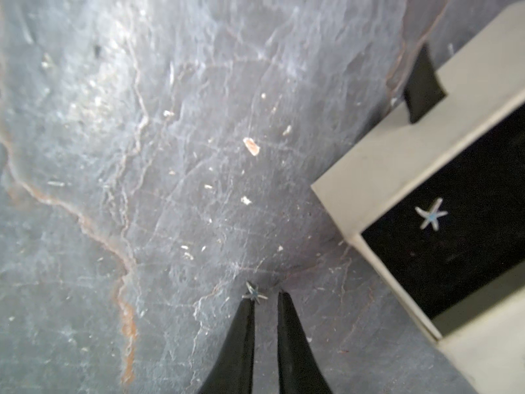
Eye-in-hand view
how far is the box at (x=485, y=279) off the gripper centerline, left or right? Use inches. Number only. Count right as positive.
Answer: 3.3
